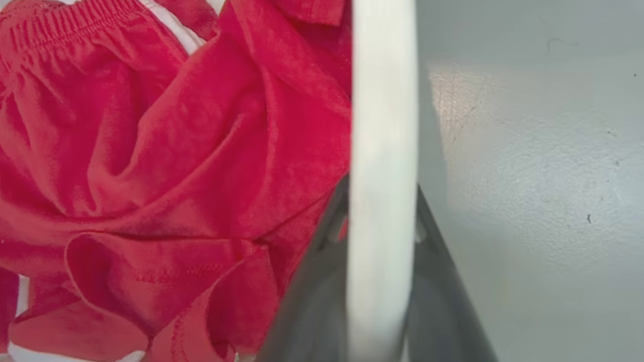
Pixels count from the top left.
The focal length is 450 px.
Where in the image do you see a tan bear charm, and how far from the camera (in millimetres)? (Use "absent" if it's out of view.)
absent
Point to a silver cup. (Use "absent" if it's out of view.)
absent
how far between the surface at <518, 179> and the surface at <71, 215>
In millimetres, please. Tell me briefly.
I'd say 200 mm.
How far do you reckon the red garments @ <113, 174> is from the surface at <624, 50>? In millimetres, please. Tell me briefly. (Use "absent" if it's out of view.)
They're about 240 mm apart.
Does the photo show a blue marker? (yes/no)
no
